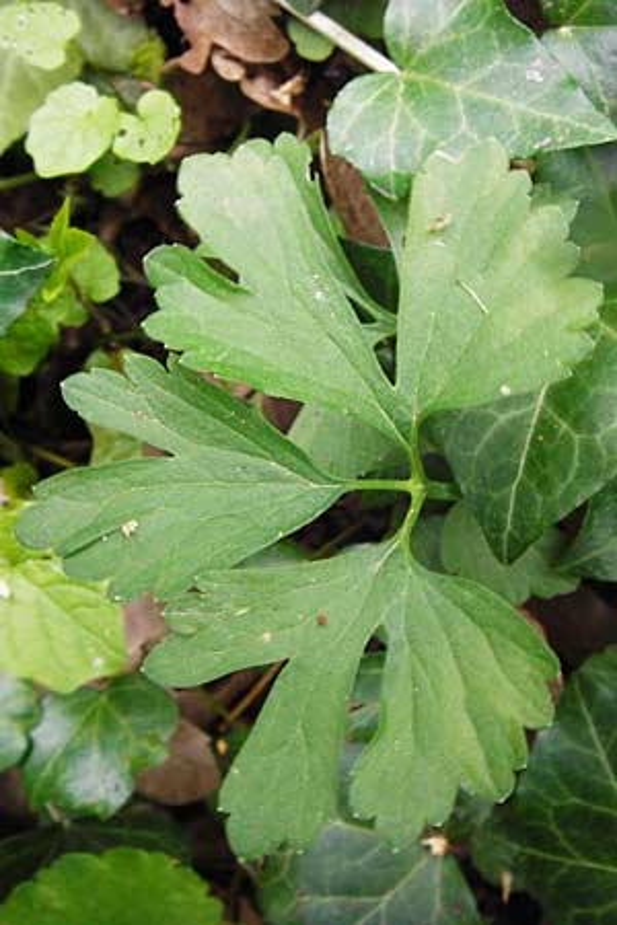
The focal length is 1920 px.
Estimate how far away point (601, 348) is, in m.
0.254
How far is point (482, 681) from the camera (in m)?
0.232
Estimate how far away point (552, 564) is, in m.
0.275
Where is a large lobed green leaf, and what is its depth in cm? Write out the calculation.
Location: (280, 490)
Edges: (305, 157), (305, 841)
Size in pixels = 841 - 157 = 684 px
True size ≈ 8.5 cm
Distance = focal length * true size / size in pixels = 1920 * 8.5 / 684 = 23.9 cm
